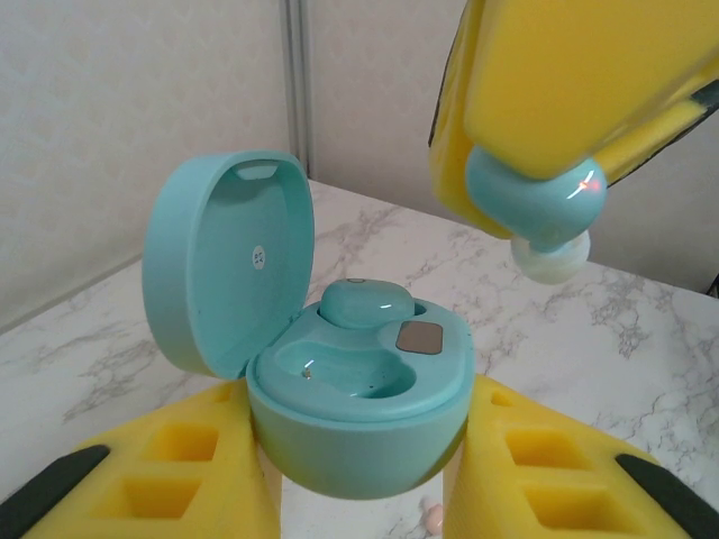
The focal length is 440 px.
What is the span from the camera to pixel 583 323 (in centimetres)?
52.7

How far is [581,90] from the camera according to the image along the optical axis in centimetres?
5.5

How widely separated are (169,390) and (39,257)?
0.264 m

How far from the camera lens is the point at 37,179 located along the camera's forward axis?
0.505 meters

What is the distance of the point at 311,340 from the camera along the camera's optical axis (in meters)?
0.086

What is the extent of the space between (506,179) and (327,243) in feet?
1.989

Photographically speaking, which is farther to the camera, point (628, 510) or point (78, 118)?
point (78, 118)

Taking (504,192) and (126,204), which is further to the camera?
(126,204)

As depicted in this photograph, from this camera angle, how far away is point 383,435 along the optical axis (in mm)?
62

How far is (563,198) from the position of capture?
62 millimetres

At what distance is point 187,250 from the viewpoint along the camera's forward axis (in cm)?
6.3

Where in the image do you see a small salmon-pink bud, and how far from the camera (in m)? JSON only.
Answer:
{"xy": [433, 518], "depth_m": 0.331}

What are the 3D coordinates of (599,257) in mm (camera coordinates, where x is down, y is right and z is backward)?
(-18, 392, -706)

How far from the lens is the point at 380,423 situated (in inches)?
2.46

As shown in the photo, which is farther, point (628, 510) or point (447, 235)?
point (447, 235)

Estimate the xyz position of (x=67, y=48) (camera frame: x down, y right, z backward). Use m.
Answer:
(-0.246, -0.322, -0.487)

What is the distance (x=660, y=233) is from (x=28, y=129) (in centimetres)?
82.9

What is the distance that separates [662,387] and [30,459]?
59.8cm
